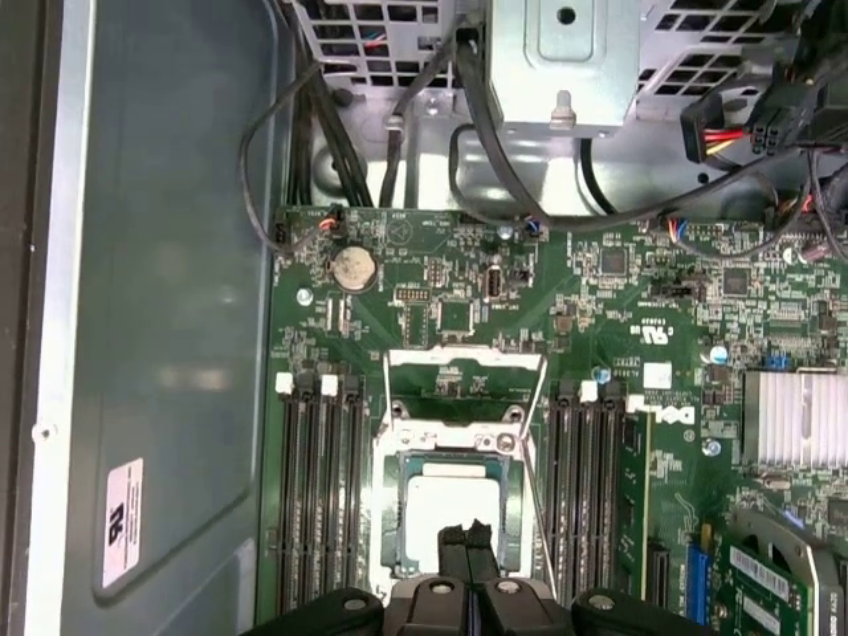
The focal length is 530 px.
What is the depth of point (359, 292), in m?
0.25
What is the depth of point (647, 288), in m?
0.25
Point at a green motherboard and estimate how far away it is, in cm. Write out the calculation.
Pixel: (467, 370)
Opposite edges: (267, 413), (834, 429)
Apparent span = √((834 − 267)² + (429 − 413)²) = 567 px
Real span ≈ 26.2 cm
Depth = focal length × real span ÷ apparent span = 530 × 26.2 ÷ 567 = 24.5 cm
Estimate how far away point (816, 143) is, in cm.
20.5
